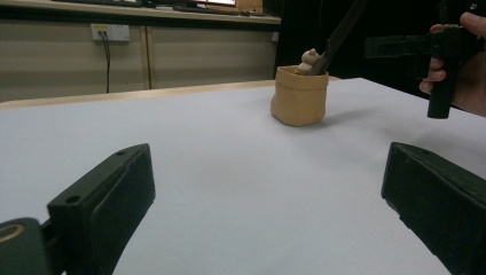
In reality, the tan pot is 7 centimeters wide.
